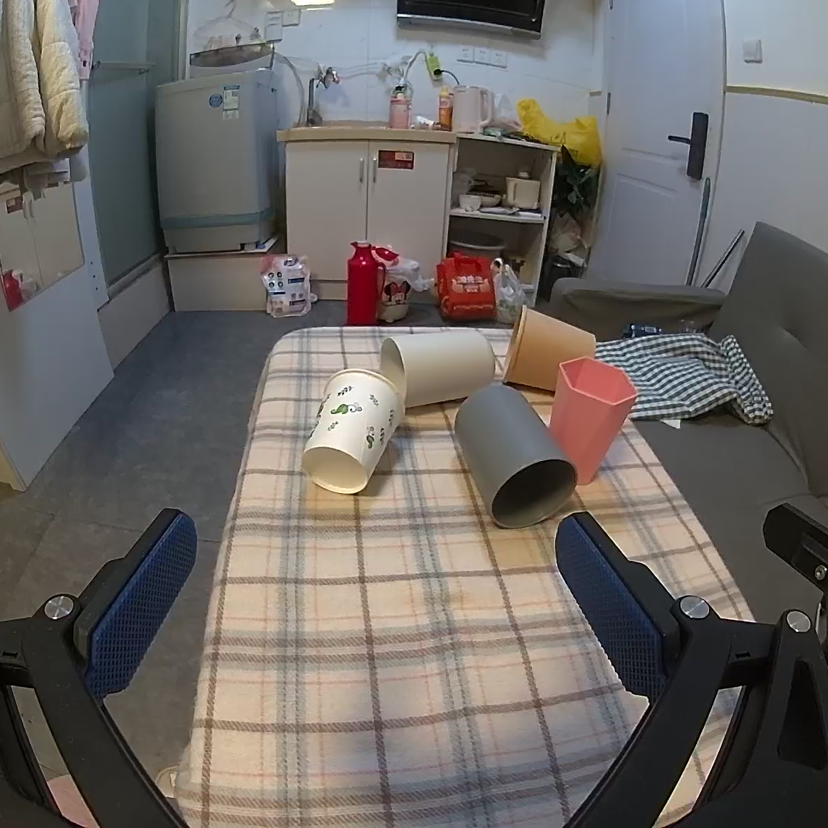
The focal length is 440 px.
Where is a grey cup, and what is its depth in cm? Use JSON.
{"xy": [527, 459], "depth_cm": 28.2}
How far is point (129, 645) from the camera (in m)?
0.068
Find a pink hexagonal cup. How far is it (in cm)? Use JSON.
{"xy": [587, 379], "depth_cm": 35.0}
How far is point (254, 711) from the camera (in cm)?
18.9
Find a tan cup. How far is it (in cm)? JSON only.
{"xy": [543, 340], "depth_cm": 42.9}
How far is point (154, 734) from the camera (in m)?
0.493
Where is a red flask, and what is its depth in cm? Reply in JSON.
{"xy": [365, 269], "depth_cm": 160.1}
